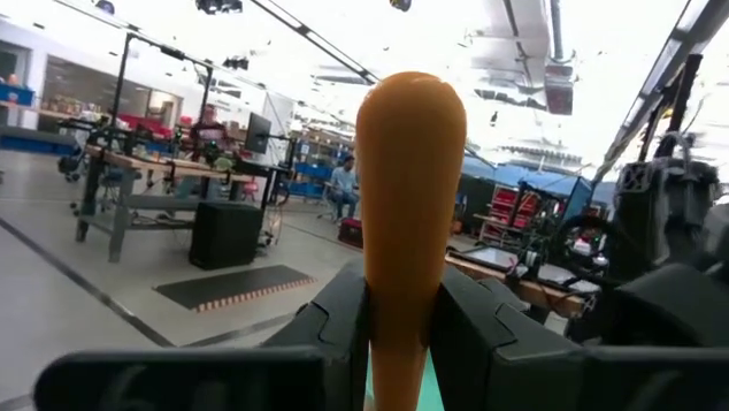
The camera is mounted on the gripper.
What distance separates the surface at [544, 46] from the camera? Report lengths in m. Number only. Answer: 3.95
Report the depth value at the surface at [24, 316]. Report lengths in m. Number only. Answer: 2.00
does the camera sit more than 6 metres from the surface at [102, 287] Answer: nope
